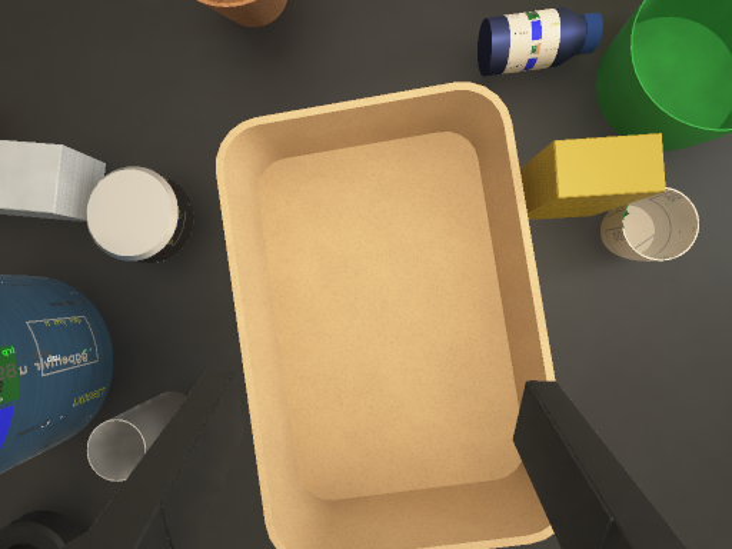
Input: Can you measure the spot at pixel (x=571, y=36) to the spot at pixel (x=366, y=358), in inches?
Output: 12.7 inches.
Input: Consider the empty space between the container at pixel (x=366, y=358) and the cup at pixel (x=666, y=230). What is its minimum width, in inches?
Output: 3.4 inches.
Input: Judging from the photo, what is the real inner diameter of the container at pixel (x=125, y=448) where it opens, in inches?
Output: 1.8 inches.
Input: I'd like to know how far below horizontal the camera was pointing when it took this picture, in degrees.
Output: 87°.
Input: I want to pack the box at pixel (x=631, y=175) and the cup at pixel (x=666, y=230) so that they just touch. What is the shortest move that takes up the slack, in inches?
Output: 0.2 inches.
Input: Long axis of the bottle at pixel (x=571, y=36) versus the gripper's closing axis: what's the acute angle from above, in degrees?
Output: 8°.
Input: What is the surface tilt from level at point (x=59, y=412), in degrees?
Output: 89°.
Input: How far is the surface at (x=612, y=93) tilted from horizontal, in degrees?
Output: 84°.
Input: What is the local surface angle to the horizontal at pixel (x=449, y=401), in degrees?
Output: 0°.
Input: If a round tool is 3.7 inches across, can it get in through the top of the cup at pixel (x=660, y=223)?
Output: No.
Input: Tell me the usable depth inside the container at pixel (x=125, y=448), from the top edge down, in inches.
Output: 2.8 inches.
